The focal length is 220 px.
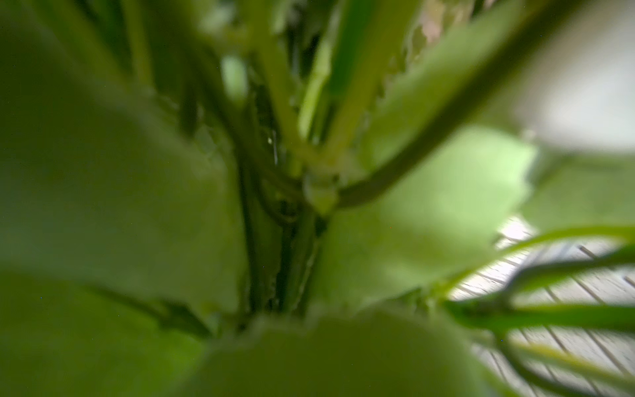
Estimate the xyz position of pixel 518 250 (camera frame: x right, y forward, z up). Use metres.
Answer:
(0.105, 0.109, -0.026)

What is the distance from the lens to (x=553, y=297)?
117 mm

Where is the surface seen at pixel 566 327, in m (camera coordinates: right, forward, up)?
(0.113, 0.096, -0.054)

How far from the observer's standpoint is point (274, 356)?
64 millimetres

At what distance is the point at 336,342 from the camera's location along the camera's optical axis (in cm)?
6.4

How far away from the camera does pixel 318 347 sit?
6.2 cm

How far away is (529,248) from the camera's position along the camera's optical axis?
0.113m

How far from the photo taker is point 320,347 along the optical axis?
6.2cm

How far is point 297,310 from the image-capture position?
0.375 feet

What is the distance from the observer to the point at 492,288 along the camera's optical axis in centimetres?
11.8

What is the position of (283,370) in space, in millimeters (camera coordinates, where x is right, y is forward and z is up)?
(-5, 58, -43)

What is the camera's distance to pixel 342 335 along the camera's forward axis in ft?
0.250
